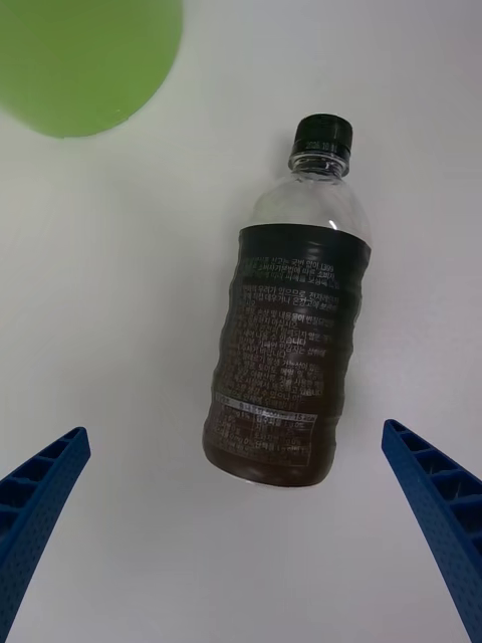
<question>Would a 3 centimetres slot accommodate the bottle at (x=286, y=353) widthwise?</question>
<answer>no</answer>
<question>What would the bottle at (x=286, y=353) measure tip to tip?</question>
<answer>18.3 centimetres</answer>
